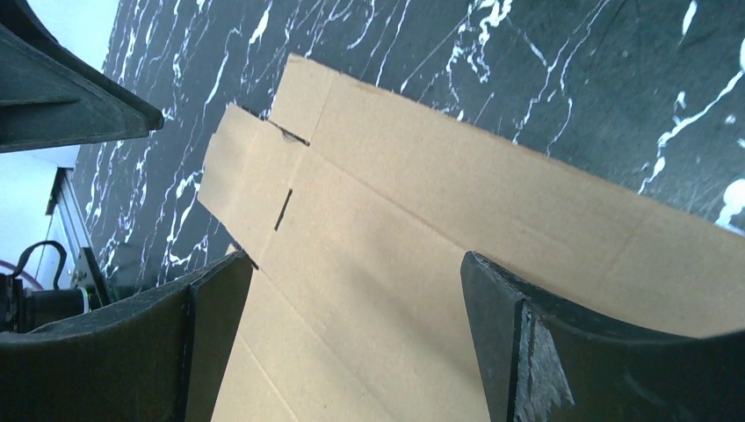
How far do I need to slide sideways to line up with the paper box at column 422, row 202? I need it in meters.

Best guess: 0.032 meters to the right.

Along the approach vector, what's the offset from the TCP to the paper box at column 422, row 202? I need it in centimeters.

About 4.0 centimeters, forward only.

